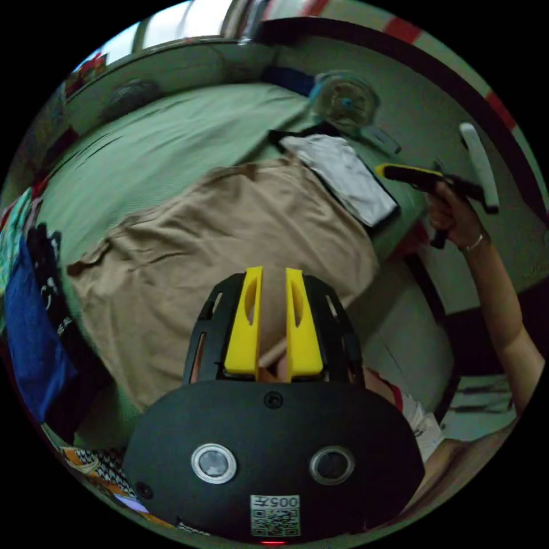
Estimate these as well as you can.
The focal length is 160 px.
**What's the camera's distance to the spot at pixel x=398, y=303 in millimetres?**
Maybe 1070 mm.

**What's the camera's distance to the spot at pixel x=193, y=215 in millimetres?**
Maybe 283 mm.

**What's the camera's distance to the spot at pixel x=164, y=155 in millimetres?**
Maybe 313 mm.

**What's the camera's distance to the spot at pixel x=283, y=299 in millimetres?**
Maybe 284 mm.

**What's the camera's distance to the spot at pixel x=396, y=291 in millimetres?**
Maybe 1095 mm.

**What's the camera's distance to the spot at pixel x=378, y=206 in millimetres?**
Maybe 390 mm.

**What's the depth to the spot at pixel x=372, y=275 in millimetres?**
Depth: 347 mm.

